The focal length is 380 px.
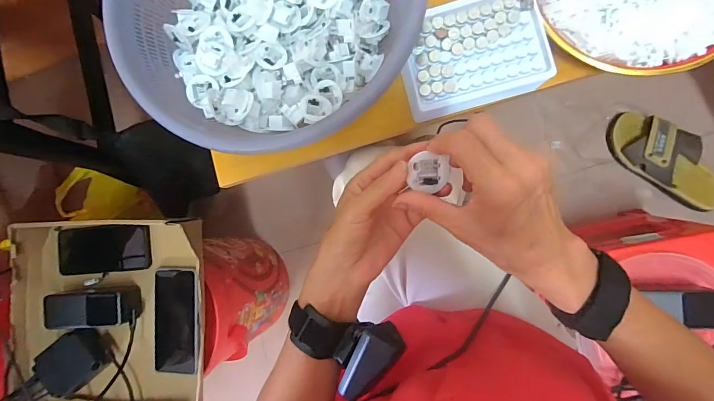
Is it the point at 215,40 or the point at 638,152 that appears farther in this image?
the point at 638,152

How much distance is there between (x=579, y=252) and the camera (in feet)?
0.88

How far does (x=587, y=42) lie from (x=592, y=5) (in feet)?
0.12

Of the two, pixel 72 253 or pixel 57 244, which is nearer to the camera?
pixel 57 244

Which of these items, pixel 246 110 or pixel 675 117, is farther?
pixel 675 117

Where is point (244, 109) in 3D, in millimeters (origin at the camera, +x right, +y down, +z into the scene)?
(-110, -89, 368)

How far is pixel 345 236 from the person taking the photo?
297 mm

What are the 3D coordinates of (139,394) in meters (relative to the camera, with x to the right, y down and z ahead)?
(-0.339, 0.303, 0.587)

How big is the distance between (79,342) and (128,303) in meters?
0.09

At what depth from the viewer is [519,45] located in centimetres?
36.2

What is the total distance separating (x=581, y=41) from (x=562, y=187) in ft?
1.92

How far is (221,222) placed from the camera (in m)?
0.99

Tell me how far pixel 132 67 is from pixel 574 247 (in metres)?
0.41

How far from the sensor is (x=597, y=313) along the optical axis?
0.26 m

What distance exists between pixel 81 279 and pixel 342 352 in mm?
559

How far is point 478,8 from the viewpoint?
364 millimetres

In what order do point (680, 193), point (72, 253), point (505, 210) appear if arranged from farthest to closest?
point (680, 193), point (72, 253), point (505, 210)

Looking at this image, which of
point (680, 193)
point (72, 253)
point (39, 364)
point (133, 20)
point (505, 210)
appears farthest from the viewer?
point (680, 193)

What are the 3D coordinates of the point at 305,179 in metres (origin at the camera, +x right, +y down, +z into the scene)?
(-0.123, -0.051, 0.895)

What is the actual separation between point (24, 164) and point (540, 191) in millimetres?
1243

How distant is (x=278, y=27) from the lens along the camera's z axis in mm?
394

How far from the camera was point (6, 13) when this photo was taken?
1.03m

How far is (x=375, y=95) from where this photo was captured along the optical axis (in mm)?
315
